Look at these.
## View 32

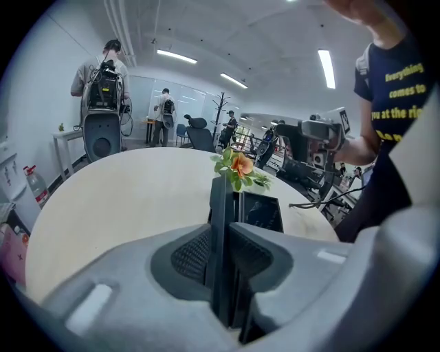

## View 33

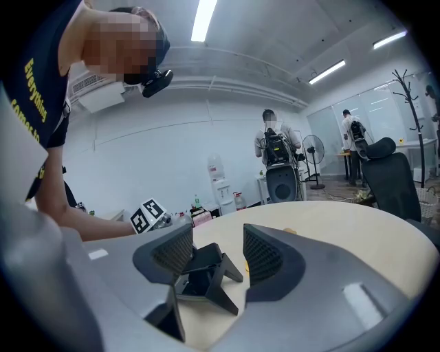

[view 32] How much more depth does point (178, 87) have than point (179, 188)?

284.4 centimetres

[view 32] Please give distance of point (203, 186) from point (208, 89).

499.2 centimetres

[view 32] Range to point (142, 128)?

317.4 centimetres

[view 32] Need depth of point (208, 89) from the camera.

371.5 centimetres

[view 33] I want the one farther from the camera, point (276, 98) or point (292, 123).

point (292, 123)

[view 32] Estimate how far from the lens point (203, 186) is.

34.7 centimetres

